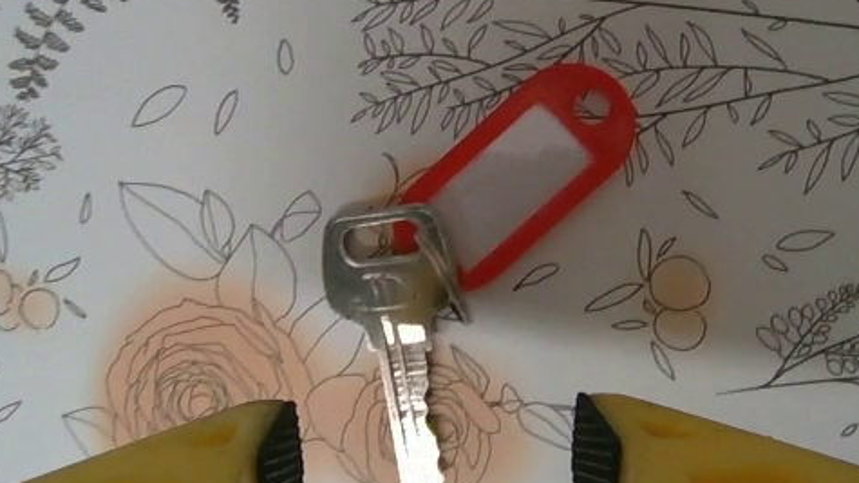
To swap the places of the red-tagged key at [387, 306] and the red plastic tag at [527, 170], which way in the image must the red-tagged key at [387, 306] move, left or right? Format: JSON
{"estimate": "right"}

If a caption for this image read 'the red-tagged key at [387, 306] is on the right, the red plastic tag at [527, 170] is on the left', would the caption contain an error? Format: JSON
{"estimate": "yes"}

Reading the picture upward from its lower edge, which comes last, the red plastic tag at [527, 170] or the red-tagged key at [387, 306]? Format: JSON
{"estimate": "the red plastic tag"}

